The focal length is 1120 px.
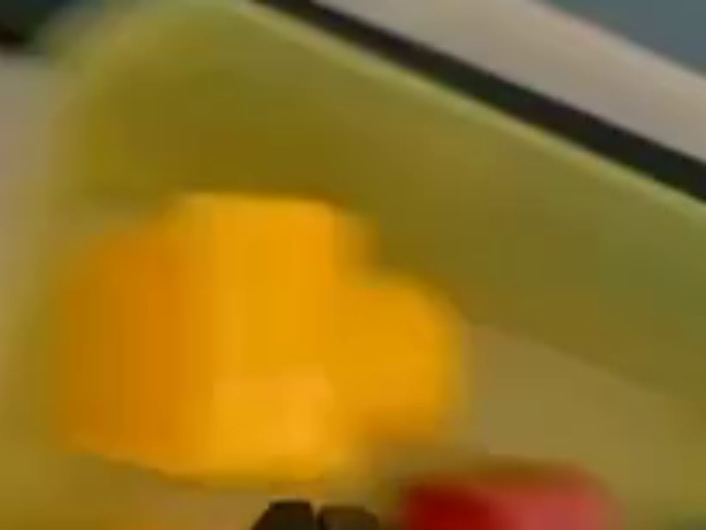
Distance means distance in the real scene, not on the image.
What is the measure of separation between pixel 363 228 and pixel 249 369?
42 mm

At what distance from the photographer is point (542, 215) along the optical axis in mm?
171

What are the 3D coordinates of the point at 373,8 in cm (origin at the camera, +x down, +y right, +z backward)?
(-4.3, 0.3, -19.7)

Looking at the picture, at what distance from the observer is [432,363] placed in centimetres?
17.1

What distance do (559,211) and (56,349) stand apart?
0.257 ft

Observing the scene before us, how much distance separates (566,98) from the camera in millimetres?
214

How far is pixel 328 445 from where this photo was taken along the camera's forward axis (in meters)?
0.15

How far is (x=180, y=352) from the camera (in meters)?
0.15

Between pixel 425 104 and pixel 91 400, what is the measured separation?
0.210 ft

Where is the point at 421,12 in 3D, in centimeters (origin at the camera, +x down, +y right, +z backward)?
(-4.4, 1.1, -20.2)

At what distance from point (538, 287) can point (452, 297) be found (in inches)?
0.58

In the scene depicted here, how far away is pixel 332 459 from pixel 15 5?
8.1 centimetres

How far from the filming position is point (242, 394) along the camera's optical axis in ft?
0.48

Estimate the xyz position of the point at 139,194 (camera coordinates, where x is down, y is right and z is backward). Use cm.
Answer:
(-1.1, -3.4, -17.4)

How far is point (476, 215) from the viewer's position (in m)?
0.17

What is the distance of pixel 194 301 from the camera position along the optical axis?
14.6cm

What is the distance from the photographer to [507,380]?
8.20 inches

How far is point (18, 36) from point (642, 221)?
0.10m
